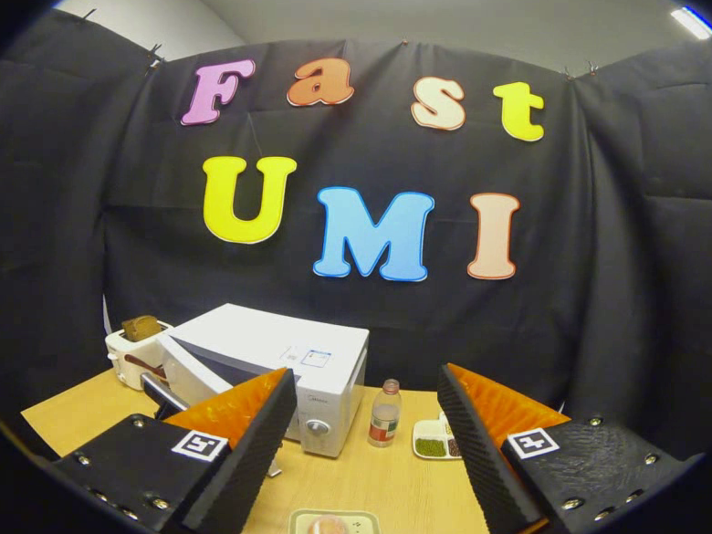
Next, the distance between the surface at (455, 284) and the surface at (340, 92). Report lengths in centimeters. Answer: 83.5 cm
Next, the distance between the surface at (214, 331) and the surface at (375, 380). Report lengths in centimeters. Answer: 59.9 cm
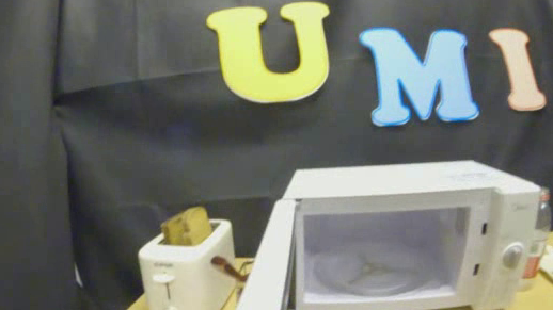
Next, the distance between the surface at (423, 93) and the surface at (47, 1). Report lengths in centimeters. Answer: 119.9 cm
Next, the distance between the surface at (480, 284) and the surface at (416, 124). Report lengths in centimeters. Answer: 57.8 cm
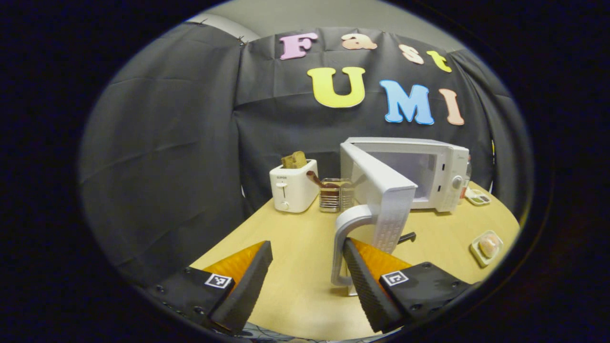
Next, the distance between the surface at (426, 208) and the surface at (199, 134). Report lengths in centimeters. Answer: 109.1 cm
Next, the distance between the surface at (355, 84) and the surface at (266, 230). Report lengths in centimeters. Answer: 96.4 cm
